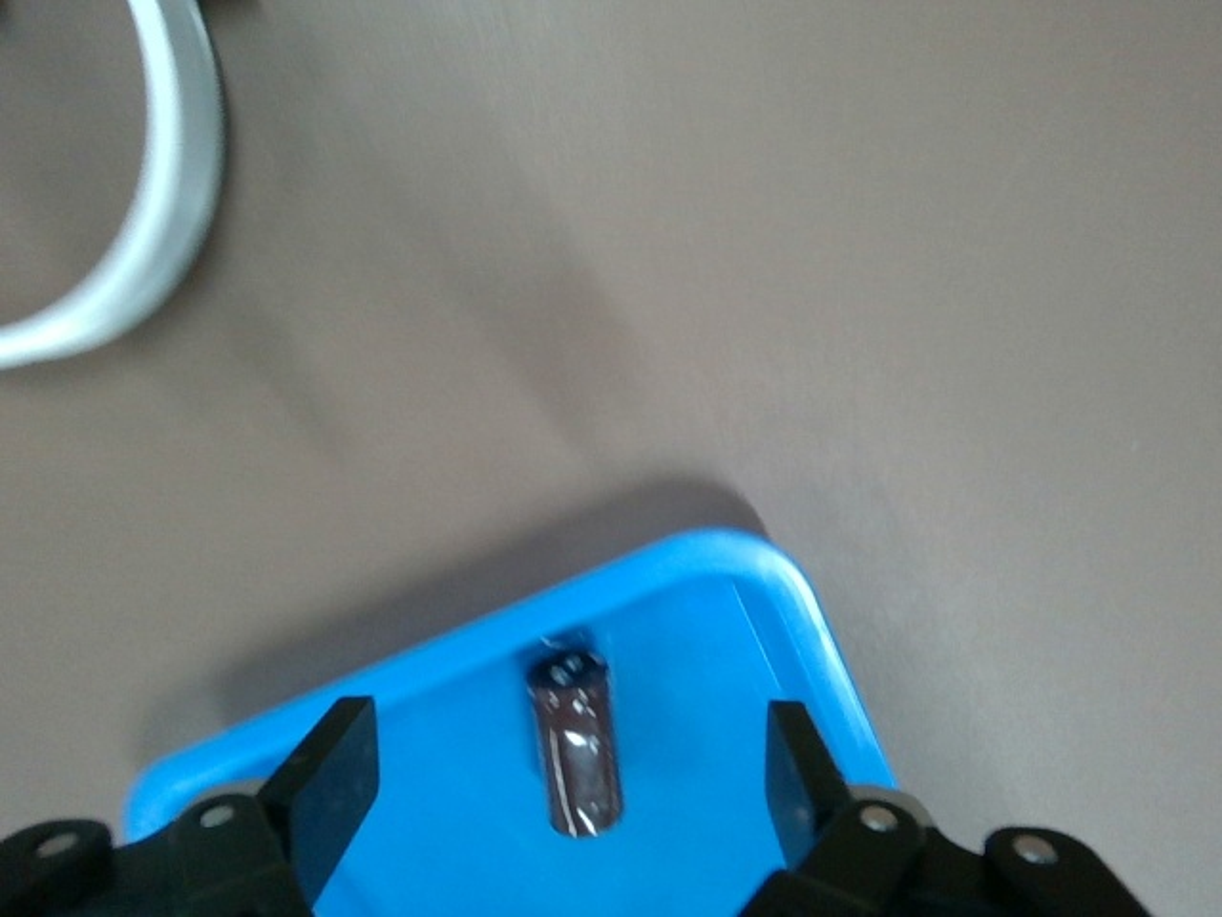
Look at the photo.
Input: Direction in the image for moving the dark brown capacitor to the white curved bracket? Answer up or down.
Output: up
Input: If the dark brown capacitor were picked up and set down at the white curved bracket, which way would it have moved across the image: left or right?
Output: left
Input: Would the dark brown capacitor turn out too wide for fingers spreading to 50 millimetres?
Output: no
